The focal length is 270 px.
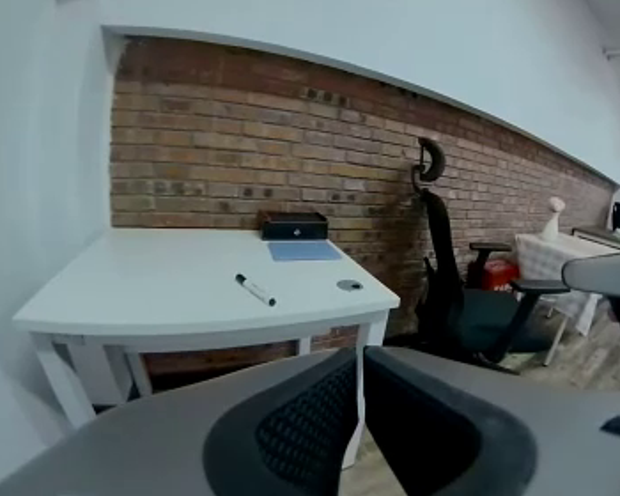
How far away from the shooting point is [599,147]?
1.696 m

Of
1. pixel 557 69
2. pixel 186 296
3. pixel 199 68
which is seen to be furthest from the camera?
pixel 557 69

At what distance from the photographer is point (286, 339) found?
0.570 metres

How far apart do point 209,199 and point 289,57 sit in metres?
0.625

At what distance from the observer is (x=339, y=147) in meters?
1.071

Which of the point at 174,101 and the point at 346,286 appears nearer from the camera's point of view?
the point at 346,286

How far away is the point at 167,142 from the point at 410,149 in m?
1.046

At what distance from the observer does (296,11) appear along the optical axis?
2.340 feet

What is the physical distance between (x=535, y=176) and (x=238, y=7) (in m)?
2.196

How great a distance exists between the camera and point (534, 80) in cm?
112.7

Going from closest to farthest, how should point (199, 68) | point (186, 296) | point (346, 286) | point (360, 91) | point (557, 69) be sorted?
1. point (186, 296)
2. point (346, 286)
3. point (199, 68)
4. point (360, 91)
5. point (557, 69)

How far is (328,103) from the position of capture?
3.269 feet

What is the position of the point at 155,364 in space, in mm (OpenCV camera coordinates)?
(-693, 519, 1109)

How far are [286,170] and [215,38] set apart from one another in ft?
1.770

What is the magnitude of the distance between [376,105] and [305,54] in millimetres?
413

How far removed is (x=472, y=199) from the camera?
140.2 cm

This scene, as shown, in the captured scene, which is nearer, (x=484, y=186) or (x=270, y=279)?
(x=270, y=279)

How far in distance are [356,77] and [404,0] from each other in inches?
15.53

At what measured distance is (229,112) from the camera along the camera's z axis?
0.904m

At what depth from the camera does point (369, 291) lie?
646mm

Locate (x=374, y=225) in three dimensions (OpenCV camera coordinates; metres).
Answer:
(0.305, -0.103, 1.238)

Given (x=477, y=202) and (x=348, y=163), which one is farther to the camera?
(x=477, y=202)

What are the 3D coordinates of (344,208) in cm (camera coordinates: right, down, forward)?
(15.0, -17.6, 116.3)
